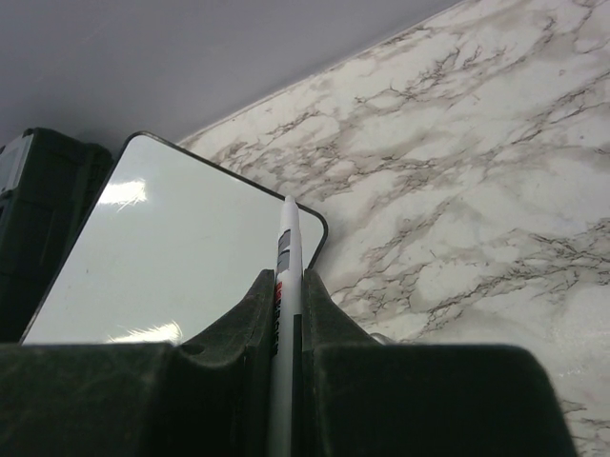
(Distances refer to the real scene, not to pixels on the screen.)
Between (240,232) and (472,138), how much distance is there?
29.9 centimetres

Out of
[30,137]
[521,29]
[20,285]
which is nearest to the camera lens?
[521,29]

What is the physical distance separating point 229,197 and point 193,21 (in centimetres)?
26.5

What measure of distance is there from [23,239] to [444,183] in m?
0.612

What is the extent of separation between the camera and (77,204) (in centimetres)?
64.1

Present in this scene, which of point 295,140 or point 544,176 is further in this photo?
point 295,140

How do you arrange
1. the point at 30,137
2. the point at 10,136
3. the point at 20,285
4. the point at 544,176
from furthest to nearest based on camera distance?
the point at 10,136 > the point at 30,137 > the point at 20,285 > the point at 544,176

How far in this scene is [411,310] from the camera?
40.6 cm

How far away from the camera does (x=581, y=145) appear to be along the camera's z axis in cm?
37.0

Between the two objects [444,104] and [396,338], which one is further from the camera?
[444,104]

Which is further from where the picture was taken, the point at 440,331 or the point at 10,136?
the point at 10,136

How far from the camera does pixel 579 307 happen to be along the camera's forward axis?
0.329m

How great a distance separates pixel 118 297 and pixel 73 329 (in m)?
0.072

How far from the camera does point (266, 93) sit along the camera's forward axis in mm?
659

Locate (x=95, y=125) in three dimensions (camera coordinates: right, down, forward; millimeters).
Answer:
(-407, -203, 713)

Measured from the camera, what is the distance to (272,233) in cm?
46.7

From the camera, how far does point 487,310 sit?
0.366 meters

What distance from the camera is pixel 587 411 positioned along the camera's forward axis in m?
0.303

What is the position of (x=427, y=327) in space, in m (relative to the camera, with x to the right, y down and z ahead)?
(0.126, 0.101, 0.391)

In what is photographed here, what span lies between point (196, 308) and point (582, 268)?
16.28 inches

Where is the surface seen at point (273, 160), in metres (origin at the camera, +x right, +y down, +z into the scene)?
(-0.055, -0.112, 0.598)

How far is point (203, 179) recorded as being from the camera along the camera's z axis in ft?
1.584

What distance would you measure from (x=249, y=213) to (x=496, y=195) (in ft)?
0.937
